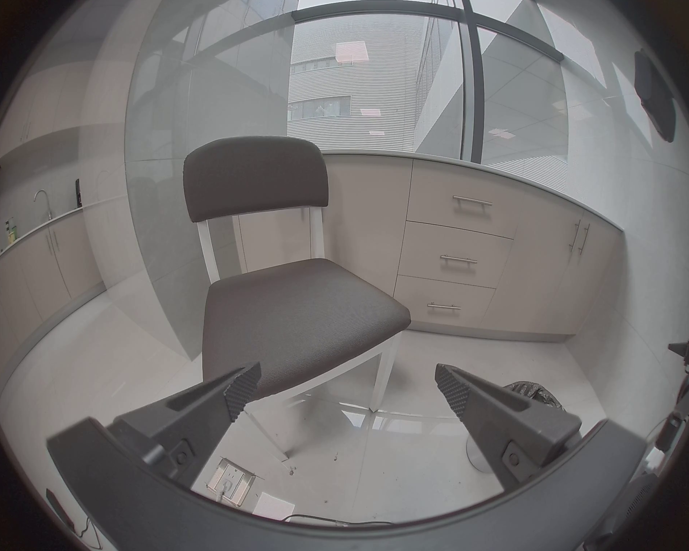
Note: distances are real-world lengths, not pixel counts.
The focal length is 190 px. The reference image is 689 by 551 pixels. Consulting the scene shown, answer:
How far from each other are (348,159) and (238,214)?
420 millimetres

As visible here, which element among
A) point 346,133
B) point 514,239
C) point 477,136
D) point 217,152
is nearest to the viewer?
point 217,152

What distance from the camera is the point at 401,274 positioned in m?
0.76

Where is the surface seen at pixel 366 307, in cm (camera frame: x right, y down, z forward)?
(4.2, 6.2, 35.9)

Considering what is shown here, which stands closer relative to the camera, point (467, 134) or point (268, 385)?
point (268, 385)

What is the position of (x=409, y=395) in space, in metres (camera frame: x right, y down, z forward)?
(0.244, 0.449, 0.611)

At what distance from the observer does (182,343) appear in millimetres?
596

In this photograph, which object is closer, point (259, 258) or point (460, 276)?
point (460, 276)

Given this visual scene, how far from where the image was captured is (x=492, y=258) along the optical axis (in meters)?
0.63

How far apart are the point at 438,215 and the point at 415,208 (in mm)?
87

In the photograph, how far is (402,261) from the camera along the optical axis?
0.73 meters

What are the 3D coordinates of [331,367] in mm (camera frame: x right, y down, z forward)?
(-19, 136, 262)

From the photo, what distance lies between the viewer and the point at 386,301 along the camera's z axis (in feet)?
1.26

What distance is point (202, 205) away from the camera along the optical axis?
0.36 metres

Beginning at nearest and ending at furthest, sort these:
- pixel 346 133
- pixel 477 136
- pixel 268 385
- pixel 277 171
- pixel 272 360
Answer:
1. pixel 268 385
2. pixel 272 360
3. pixel 277 171
4. pixel 477 136
5. pixel 346 133

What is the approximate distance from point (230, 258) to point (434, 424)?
112.1 cm

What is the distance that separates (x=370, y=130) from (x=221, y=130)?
2.835 ft

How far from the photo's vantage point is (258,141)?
15.31 inches

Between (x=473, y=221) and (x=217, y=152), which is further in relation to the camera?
(x=473, y=221)

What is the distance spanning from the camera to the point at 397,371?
71.1 centimetres

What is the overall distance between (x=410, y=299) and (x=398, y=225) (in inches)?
12.88

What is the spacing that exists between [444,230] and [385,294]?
41.4cm

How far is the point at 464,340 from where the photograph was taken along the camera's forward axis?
85.5 cm
